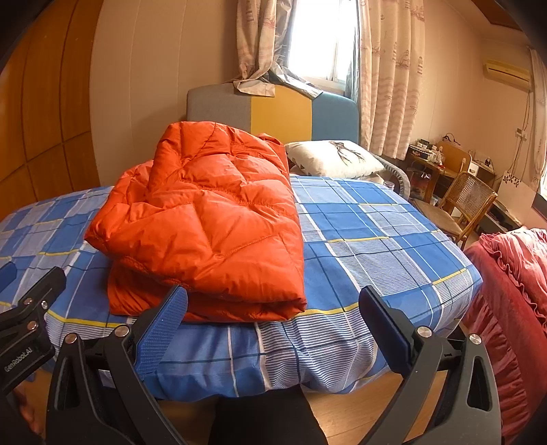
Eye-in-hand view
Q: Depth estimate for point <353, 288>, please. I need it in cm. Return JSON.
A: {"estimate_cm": 29.7}
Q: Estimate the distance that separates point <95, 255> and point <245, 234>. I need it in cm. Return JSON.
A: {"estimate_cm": 32.3}
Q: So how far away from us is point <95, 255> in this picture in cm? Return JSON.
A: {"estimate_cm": 28.7}
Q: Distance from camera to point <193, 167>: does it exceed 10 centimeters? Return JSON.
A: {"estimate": true}
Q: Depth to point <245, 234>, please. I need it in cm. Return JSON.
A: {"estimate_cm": 20.4}
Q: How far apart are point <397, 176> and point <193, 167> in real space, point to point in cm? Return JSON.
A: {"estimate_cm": 114.8}
